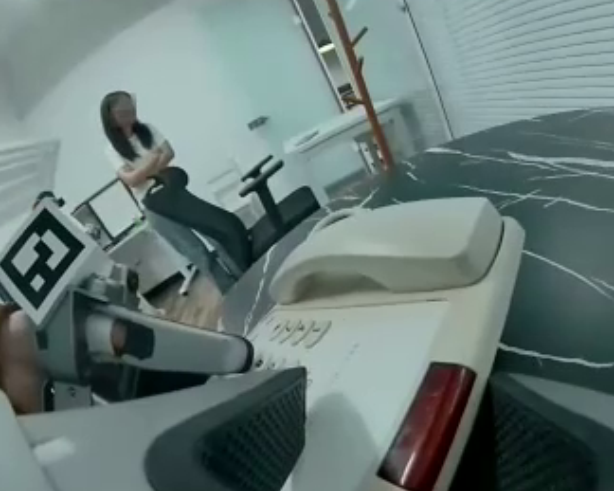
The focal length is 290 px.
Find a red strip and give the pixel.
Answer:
[423,429]

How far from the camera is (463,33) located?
62.8 cm

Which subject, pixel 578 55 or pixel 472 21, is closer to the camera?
pixel 578 55

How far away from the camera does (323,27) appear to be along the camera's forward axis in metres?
2.63

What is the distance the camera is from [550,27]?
363mm

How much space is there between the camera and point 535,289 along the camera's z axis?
6.17 inches

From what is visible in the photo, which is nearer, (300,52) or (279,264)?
(279,264)

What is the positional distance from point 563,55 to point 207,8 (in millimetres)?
3360

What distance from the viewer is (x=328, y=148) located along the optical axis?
1329 mm

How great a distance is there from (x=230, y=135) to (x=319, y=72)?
1160mm

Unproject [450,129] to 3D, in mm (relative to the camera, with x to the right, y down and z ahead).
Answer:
(539, -464, 971)

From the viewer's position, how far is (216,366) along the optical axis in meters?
0.17

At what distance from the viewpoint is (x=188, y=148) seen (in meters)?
3.10

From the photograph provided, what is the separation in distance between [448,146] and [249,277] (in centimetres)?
43.0

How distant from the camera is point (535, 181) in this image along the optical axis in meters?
0.25

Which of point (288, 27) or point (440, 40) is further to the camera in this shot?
point (288, 27)

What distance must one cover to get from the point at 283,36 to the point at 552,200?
3300 mm

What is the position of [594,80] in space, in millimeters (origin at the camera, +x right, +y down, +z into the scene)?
(546, -345, 329)
